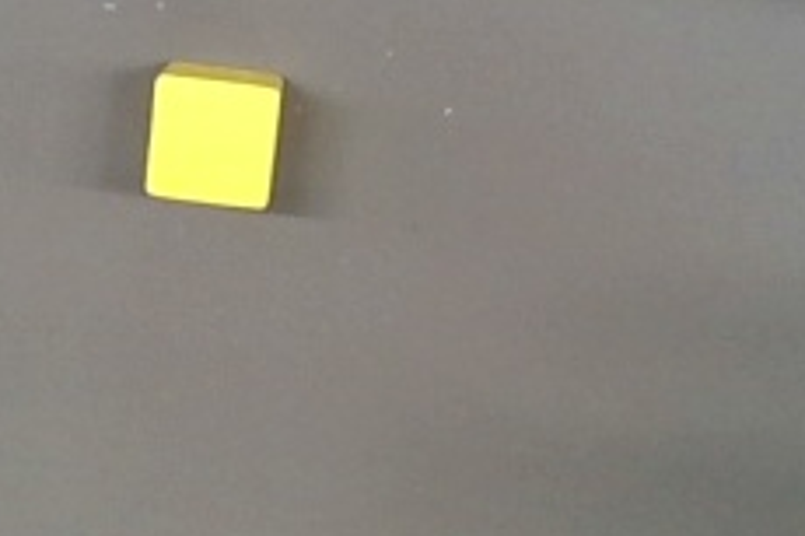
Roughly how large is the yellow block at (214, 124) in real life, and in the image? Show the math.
Real size ~ 5.3 cm
Edges: (205, 201), (222, 68)
Size in the image = sqrt((222 - 205)**2 + (201 - 68)**2) = 134 px
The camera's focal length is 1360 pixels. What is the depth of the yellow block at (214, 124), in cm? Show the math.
Distance = focal length * real size / size in the image = 1360 * 5.3 / 134 = 53.8 cm
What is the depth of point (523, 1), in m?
0.58
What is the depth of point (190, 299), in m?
0.60
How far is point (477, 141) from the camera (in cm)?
58.7
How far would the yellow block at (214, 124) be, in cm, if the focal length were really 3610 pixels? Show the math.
Distance = focal length * real size / size in the image = 3610 * 5.3 / 134 = 142.8 cm
